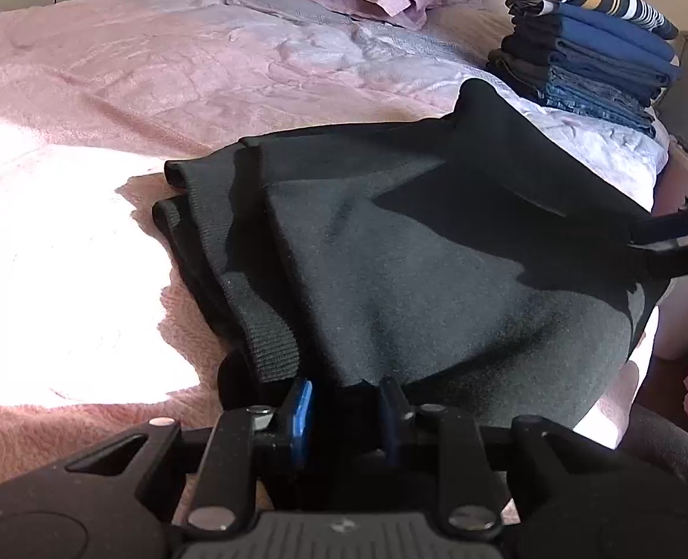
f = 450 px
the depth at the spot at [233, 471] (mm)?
Approximately 75 mm
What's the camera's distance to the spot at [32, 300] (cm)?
Approximately 20.7 cm
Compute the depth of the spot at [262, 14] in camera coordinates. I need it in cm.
Approximately 89.1 cm
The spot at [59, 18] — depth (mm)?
Approximately 732 mm
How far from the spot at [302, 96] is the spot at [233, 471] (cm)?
Approximately 48.7 cm
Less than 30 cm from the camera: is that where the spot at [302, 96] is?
Nope
